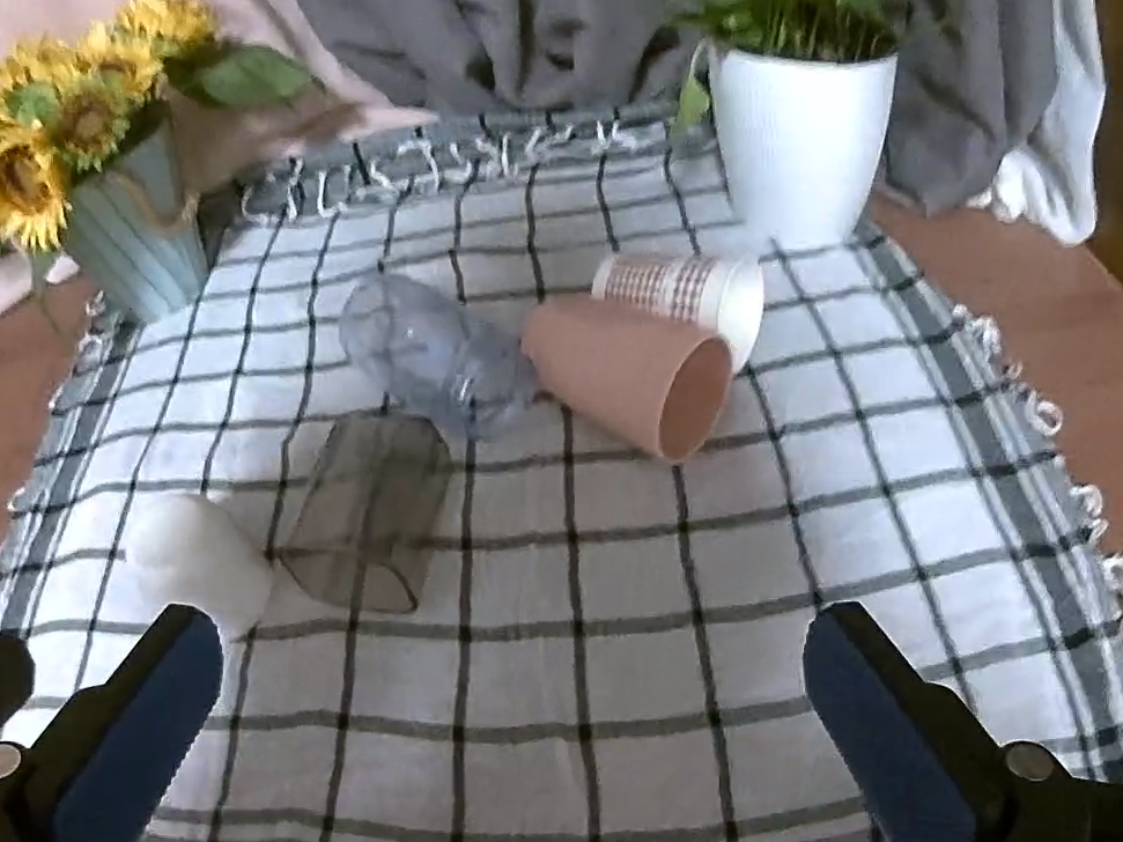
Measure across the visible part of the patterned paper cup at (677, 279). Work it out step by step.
Actual span ~ 9.6 cm
Edge pixels: (626, 253), (760, 323)
Apparent span = sqrt((760 - 626)**2 + (323 - 253)**2) = 151 px
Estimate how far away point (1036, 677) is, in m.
0.257
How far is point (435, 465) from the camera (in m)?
0.396
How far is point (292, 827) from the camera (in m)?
0.280
